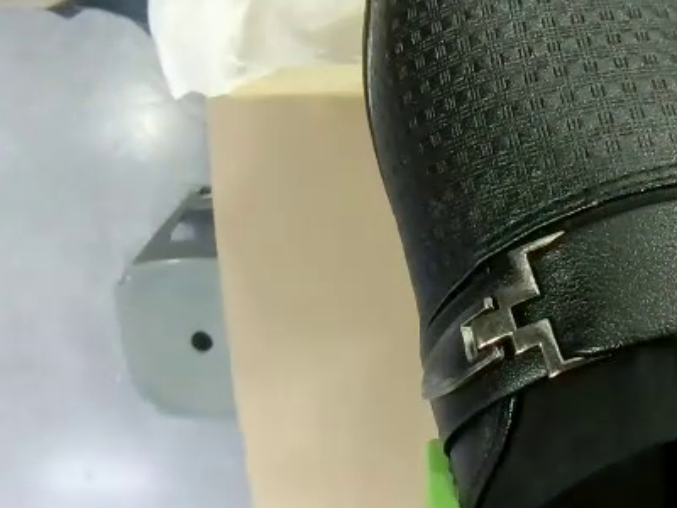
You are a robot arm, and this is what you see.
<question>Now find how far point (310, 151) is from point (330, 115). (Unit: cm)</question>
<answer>2.4cm</answer>
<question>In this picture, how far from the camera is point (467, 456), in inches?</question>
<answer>4.3in</answer>
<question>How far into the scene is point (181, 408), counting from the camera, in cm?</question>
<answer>95.3cm</answer>
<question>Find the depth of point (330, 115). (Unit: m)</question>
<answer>0.353m</answer>
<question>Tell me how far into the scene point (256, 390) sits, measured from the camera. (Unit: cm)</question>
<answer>40.2cm</answer>
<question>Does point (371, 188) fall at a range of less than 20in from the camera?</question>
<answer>Yep</answer>
